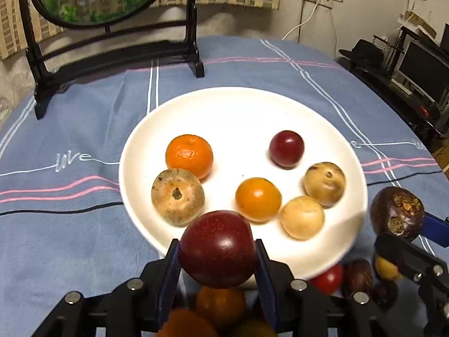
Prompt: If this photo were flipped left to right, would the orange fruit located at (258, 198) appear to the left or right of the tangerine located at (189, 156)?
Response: Left.

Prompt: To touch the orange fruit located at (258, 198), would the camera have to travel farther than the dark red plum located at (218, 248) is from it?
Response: Yes.

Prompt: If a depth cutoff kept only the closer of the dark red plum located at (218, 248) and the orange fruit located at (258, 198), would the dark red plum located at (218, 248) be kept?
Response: Yes.

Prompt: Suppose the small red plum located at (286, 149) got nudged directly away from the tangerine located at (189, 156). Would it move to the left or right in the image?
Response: Right.

